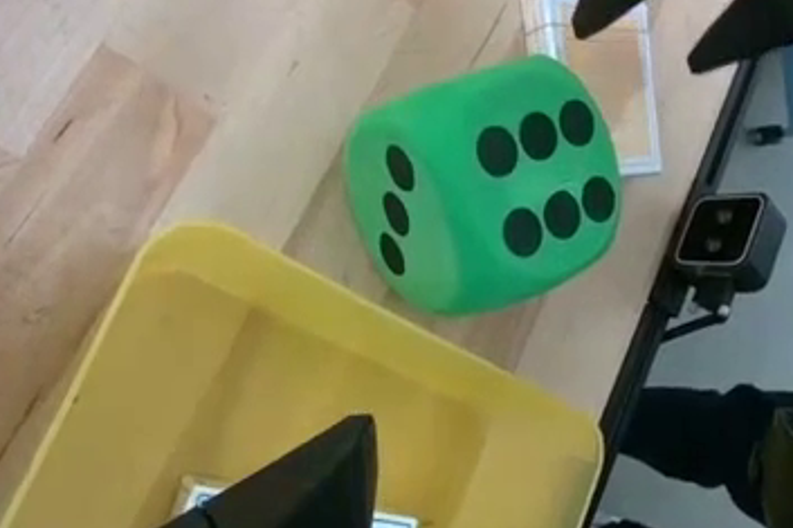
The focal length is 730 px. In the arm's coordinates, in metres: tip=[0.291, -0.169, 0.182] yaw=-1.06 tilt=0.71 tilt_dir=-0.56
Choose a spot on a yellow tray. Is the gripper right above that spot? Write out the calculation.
Yellow tray: at (225, 331)
Spot straight below the gripper: (212, 353)
Offset right in the image ~ 0.004 m
Offset up in the image ~ 0.008 m
Image right, in the arm's axes = (cos(yaw), sin(yaw)) = (cos(-1.06), sin(-1.06)) = (0.489, -0.872)
Image up, in the arm's axes = (-sin(yaw), cos(yaw)) = (0.872, 0.489)
Move = offset right * image right + offset up * image up = 0.004 * (0.489, -0.872) + 0.008 * (0.872, 0.489) = (0.009, 0.000) m
Target = tip + move = (0.291, -0.169) + (0.009, 0.000) = (0.300, -0.169) m
Distance to move = sqrt(0.009**2 + 0.000**2) = 0.009 m
Lined up (within 0.02 m)? 0.009 < 0.02, so yes
